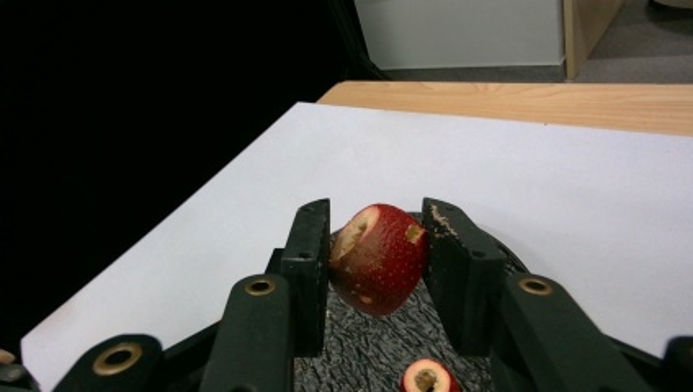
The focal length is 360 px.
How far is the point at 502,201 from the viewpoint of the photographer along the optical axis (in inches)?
11.26

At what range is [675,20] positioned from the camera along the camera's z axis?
132.5 centimetres

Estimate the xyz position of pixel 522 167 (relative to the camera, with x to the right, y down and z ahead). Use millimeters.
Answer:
(150, -24, 301)

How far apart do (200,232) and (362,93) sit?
0.310m

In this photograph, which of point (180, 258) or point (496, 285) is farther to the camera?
point (180, 258)

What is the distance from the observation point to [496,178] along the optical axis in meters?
0.305

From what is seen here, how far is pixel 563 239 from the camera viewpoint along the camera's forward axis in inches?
9.55

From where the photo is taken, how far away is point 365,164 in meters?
0.403

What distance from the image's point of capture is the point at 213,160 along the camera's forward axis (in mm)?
835

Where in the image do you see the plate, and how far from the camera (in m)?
[360,350], 0.239 m

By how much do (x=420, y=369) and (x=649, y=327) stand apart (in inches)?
4.91

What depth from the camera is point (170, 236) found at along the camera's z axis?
0.471 m

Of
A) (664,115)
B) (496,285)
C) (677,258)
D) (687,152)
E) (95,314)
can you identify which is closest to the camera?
(496,285)

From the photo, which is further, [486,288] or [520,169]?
[520,169]

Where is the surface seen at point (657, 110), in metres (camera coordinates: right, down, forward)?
(0.271, -0.074, 0.306)

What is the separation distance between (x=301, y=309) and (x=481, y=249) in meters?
0.038

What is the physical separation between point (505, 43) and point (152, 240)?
140.1 cm

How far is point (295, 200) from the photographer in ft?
1.352
